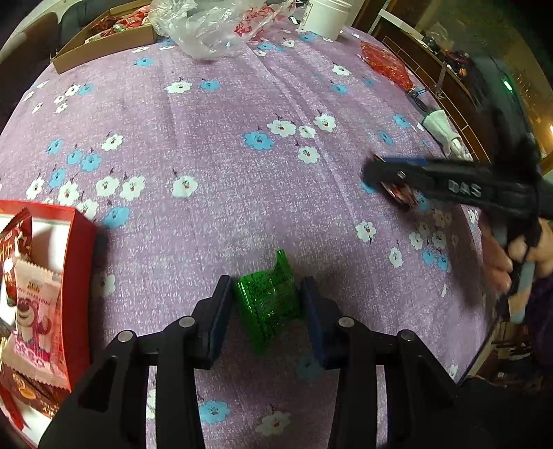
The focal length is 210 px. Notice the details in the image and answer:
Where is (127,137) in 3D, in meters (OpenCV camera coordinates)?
(-0.119, -0.076, 0.142)

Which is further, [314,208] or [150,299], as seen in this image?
[314,208]

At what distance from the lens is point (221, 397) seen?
0.099 m

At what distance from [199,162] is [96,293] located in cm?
12.0

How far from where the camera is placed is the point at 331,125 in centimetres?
19.5

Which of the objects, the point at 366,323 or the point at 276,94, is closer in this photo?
the point at 366,323

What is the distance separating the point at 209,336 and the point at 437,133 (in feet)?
1.332

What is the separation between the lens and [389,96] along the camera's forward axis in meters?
0.265

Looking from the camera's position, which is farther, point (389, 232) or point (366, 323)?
point (389, 232)

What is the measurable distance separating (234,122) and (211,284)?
134 millimetres

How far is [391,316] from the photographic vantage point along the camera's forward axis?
0.141m

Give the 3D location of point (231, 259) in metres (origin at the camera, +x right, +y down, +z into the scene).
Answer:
(-0.022, 0.021, 0.131)

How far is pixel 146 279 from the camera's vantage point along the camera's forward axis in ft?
0.375

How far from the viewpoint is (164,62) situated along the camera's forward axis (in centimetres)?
18.2

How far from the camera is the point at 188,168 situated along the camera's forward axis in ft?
0.477

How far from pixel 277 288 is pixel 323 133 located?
154mm

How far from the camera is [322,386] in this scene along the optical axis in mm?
113

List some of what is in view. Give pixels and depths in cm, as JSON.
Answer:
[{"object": "purple floral tablecloth", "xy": [242, 156], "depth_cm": 15.9}]
